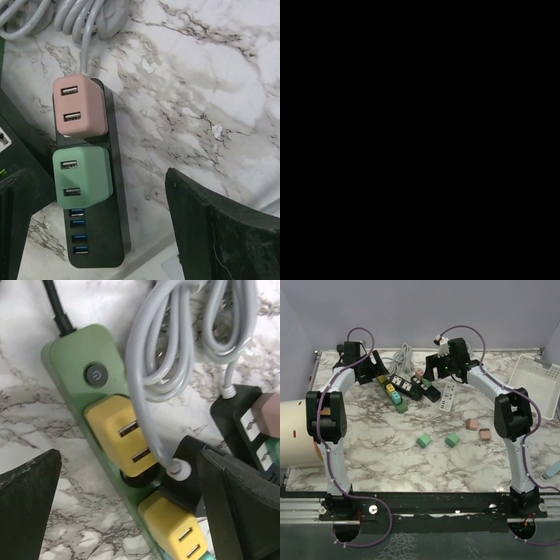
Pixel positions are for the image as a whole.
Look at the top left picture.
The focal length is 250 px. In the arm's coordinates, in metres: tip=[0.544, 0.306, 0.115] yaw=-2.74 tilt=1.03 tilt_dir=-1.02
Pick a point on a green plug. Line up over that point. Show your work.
Green plug: pixel (81, 176)
Where the gripper would land: (123, 174)
Error right in the picture ≈ -0.017 m
Error up in the picture ≈ -0.001 m
Picture right, in the arm's axes = (cos(yaw), sin(yaw)) = (cos(-2.74), sin(-2.74)) = (-0.920, -0.391)
Picture up, in the arm's axes = (-sin(yaw), cos(yaw)) = (0.391, -0.920)
Move = error right · picture right + error up · picture up = -0.017 · (-0.920, -0.391) + (-0.001) · (0.391, -0.920) = (0.015, 0.008) m
Goal = tip + move = (0.544, 0.306) + (0.015, 0.008) = (0.559, 0.314) m
Length of the move = √(0.015² + 0.008²) = 0.017 m
Lined up before the move (within 0.02 m)? 0.017 < 0.02, so yes
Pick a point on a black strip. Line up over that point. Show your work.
Black strip: pixel (108, 245)
Where the gripper would land: (123, 174)
Error right in the picture ≈ -0.011 m
Error up in the picture ≈ -0.057 m
Picture right, in the arm's axes = (cos(yaw), sin(yaw)) = (cos(-2.74), sin(-2.74)) = (-0.920, -0.391)
Picture up, in the arm's axes = (-sin(yaw), cos(yaw)) = (0.391, -0.920)
Move = error right · picture right + error up · picture up = -0.011 · (-0.920, -0.391) + (-0.057) · (0.391, -0.920) = (-0.012, 0.057) m
Goal = tip + move = (0.544, 0.306) + (-0.012, 0.057) = (0.532, 0.363) m
Length of the move = √((-0.012)² + 0.057²) = 0.058 m
Lined up before the move (within 0.02 m)? 0.058 ≥ 0.02, so no
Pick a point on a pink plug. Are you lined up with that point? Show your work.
Pink plug: pixel (77, 105)
Where the gripper would land: (123, 174)
Error right in the picture ≈ -0.022 m
Error up in the picture ≈ 0.048 m
Picture right, in the arm's axes = (cos(yaw), sin(yaw)) = (cos(-2.74), sin(-2.74)) = (-0.920, -0.391)
Picture up, in the arm's axes = (-sin(yaw), cos(yaw)) = (0.391, -0.920)
Move = error right · picture right + error up · picture up = -0.022 · (-0.920, -0.391) + 0.048 · (0.391, -0.920) = (0.039, -0.036) m
Goal = tip + move = (0.544, 0.306) + (0.039, -0.036) = (0.583, 0.270) m
Length of the move = √(0.039² + (-0.036)²) = 0.053 m
Lined up (within 0.02 m)? 0.053 ≥ 0.02, so no
